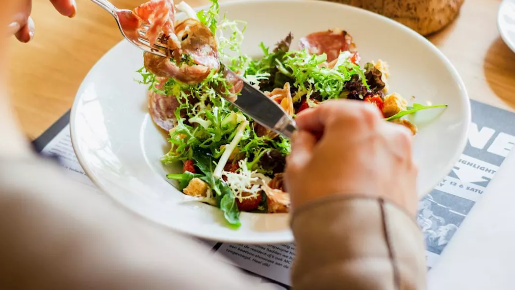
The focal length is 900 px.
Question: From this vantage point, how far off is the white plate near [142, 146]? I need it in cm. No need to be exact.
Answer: 65 centimeters

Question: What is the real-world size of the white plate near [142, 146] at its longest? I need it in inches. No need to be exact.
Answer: 11 inches

